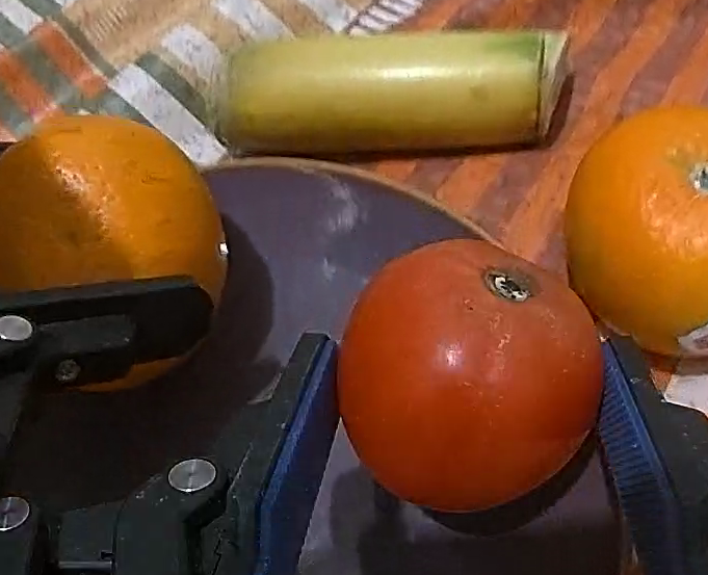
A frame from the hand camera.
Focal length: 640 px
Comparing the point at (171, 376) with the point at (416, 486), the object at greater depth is the point at (171, 376).
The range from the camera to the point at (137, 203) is 13.6 cm.
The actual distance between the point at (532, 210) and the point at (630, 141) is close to 4.5 cm.
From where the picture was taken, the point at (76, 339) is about 10.9 cm away.
